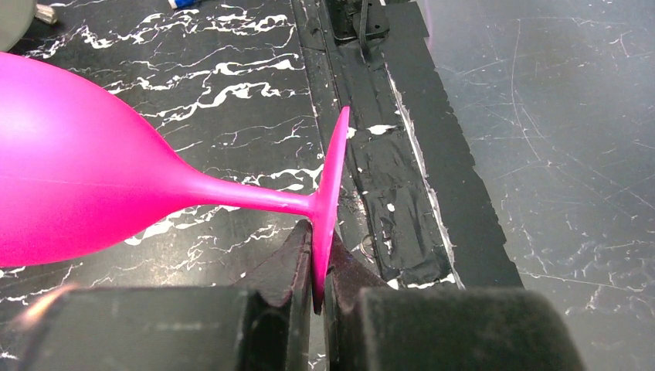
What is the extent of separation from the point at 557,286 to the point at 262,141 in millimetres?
314

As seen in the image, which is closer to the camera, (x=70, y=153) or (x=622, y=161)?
(x=70, y=153)

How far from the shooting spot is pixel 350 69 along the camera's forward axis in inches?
15.81

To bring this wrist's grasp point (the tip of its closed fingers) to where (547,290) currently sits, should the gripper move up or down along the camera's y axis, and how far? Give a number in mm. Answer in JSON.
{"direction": "down", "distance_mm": 70}

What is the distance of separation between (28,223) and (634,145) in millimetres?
473

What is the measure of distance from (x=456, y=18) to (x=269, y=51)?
239 mm

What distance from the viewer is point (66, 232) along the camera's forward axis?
10.8 cm

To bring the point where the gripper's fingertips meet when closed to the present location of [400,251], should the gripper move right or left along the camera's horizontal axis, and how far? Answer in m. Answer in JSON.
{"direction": "right", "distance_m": 0.076}

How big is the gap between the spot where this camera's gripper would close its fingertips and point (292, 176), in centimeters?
20.3

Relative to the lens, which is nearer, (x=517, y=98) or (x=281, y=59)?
(x=517, y=98)

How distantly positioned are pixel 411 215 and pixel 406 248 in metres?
0.034

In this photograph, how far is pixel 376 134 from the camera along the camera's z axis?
363mm

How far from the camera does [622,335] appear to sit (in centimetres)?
27.0

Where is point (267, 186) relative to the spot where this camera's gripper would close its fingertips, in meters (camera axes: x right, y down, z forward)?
(-0.053, -0.020, 0.195)

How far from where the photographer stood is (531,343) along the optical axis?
0.030m

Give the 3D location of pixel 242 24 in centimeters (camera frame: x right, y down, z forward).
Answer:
(-10.4, -21.8, 44.1)

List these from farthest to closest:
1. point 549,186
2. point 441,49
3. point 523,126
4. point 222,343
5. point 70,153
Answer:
point 441,49, point 523,126, point 549,186, point 70,153, point 222,343

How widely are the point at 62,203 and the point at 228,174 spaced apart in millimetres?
254

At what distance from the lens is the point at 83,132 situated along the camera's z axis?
0.102 m

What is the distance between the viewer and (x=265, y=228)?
1.075 ft

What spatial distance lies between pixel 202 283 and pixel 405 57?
1.097 feet

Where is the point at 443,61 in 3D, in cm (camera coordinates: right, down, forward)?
(14.4, -15.0, 39.2)

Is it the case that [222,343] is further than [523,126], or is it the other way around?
[523,126]

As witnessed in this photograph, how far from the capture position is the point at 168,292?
33 mm

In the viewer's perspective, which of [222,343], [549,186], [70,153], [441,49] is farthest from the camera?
[441,49]

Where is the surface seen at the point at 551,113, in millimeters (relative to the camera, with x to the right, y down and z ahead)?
(247, -81, 355)

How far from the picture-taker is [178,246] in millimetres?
327
